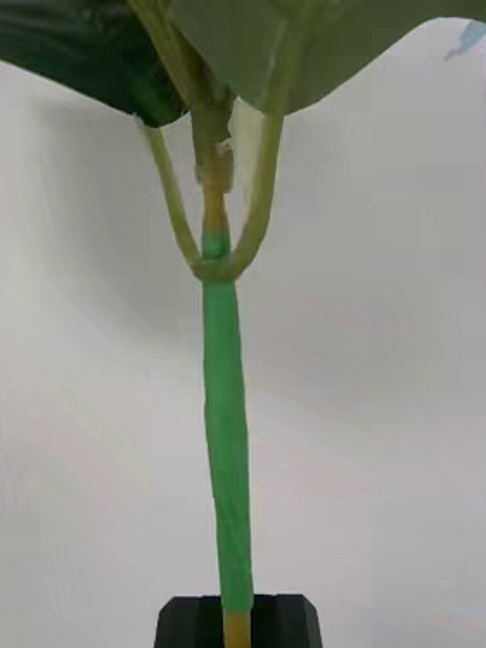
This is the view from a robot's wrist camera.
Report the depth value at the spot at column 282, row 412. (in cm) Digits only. 20.7
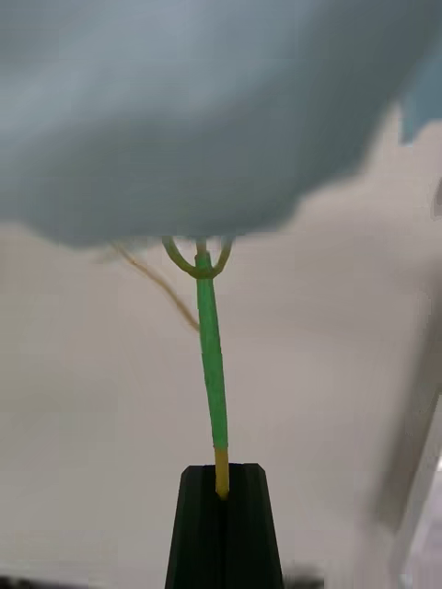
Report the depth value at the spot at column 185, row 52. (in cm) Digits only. 29.2
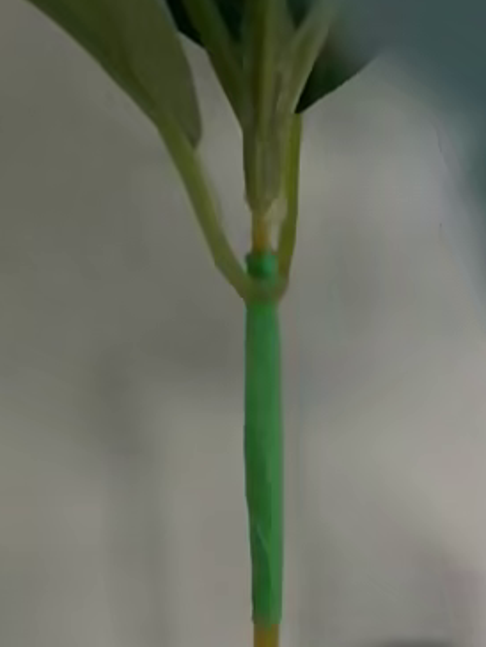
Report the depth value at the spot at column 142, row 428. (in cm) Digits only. 9.6
